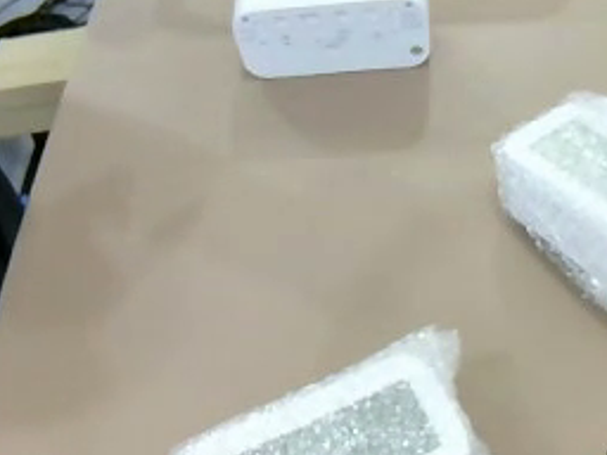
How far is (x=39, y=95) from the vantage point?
1.698 m

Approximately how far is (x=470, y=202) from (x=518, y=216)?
4.3 cm

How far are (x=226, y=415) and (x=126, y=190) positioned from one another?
0.191 m

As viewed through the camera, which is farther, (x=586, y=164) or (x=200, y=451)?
(x=586, y=164)

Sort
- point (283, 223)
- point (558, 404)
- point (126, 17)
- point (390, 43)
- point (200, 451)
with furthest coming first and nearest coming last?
1. point (126, 17)
2. point (390, 43)
3. point (283, 223)
4. point (558, 404)
5. point (200, 451)

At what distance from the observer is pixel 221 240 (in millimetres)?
557

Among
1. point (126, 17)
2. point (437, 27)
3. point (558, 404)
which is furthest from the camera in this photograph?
point (126, 17)

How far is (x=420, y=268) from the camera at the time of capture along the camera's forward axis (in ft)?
1.699

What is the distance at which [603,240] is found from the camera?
1.432 ft

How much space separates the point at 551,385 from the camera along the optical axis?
1.507ft

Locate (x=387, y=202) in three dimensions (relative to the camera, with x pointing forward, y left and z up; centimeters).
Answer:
(55.0, -5.4, 1.6)

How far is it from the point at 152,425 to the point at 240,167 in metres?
0.190

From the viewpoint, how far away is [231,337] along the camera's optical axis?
514 mm

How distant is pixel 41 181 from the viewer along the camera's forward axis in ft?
2.022

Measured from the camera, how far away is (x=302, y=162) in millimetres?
581

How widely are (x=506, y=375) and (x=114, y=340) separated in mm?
239

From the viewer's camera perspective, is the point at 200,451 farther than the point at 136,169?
No

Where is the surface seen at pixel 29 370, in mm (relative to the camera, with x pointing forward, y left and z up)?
(525, 175, -90)

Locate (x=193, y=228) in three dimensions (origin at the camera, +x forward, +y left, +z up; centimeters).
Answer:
(56.6, 7.3, -0.1)

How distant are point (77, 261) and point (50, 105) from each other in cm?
122.7

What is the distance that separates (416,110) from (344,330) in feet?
0.572

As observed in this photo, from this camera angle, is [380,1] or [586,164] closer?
[586,164]

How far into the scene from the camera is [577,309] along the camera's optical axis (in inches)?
18.99
